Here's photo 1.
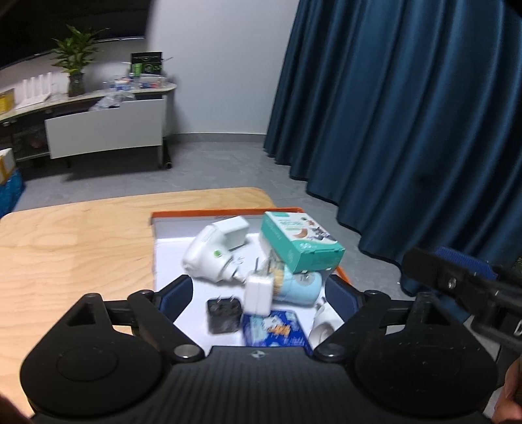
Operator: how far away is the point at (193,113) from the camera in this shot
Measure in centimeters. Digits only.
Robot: 125.0
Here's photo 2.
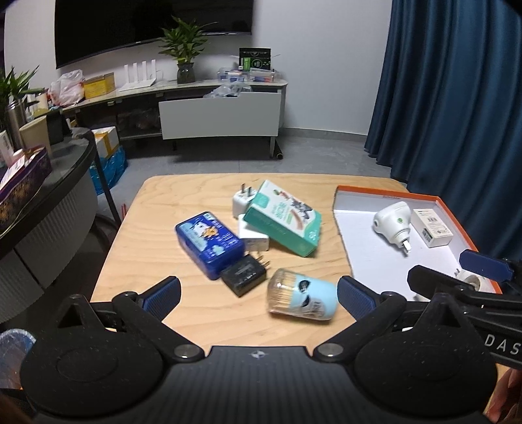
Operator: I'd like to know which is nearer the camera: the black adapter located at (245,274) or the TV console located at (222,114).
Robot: black adapter
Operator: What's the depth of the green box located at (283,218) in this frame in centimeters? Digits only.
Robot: 27.1
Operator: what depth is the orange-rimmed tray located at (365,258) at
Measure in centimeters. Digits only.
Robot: 28.7
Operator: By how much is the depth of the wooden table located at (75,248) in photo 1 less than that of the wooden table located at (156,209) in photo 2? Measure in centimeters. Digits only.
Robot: 9.9
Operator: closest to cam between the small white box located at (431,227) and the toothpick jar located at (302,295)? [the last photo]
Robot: toothpick jar
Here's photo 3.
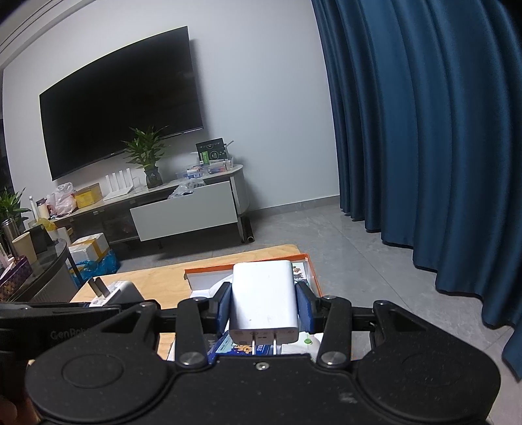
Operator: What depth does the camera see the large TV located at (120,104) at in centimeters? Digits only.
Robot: 131.0
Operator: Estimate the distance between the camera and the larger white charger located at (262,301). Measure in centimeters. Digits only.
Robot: 11.6
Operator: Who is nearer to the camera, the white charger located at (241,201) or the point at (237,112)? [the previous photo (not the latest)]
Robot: white charger located at (241,201)
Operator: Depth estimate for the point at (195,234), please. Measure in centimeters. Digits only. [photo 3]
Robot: 170.7
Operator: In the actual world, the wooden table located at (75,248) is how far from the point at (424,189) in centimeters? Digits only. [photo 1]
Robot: 101.3
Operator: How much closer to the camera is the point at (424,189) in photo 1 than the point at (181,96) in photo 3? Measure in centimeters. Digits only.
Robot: 61.4
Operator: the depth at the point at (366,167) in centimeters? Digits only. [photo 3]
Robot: 124.5
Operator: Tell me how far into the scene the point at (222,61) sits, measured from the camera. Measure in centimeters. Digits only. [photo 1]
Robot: 109.7
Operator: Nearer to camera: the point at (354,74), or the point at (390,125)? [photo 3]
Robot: point at (390,125)
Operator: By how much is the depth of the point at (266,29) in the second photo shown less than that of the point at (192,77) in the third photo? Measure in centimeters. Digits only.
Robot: 38.4
